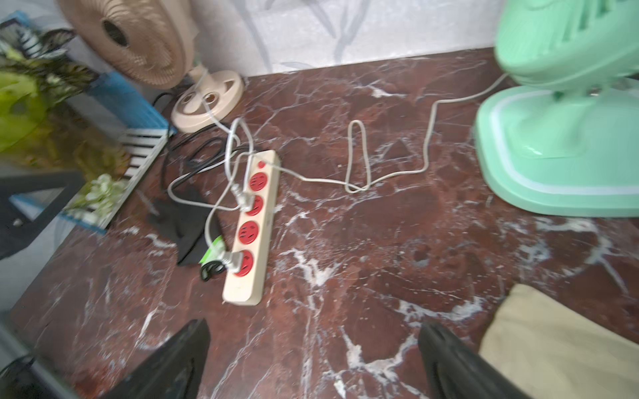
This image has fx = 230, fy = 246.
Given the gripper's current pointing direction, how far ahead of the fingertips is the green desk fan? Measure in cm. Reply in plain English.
Looks like 20.1cm.
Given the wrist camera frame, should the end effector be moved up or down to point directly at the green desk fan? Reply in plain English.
Up, in the camera frame.
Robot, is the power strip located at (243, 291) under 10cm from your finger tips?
no
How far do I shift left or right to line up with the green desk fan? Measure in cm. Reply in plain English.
From here, 27.7cm right.
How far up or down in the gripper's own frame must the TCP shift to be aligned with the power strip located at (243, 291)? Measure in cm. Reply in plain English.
Go 15.1cm down.
